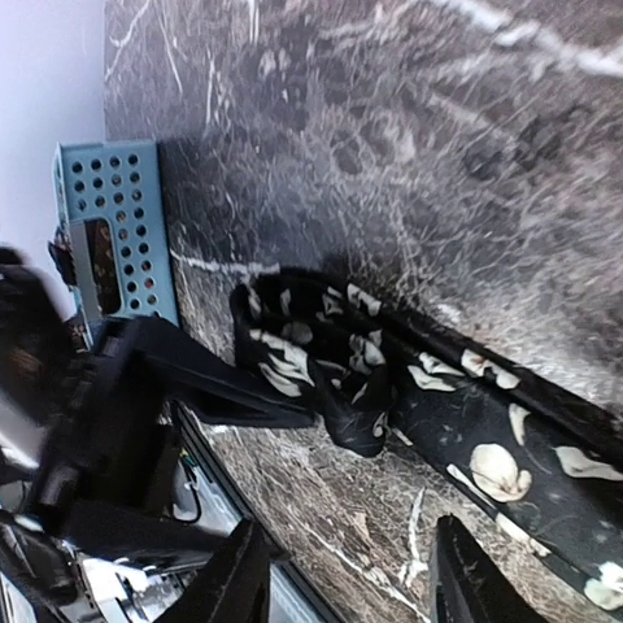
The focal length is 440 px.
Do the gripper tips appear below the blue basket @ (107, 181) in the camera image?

Yes.

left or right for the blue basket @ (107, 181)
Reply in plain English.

Relative to the gripper, the blue basket is on the left.

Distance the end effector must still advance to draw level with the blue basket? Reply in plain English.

The approach depth from the fingertips to the blue basket is about 25.6 cm.

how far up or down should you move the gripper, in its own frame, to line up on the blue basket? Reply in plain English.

For the arm to point straight at the blue basket, its up/down shift in the gripper's own frame is 4.9 cm up.

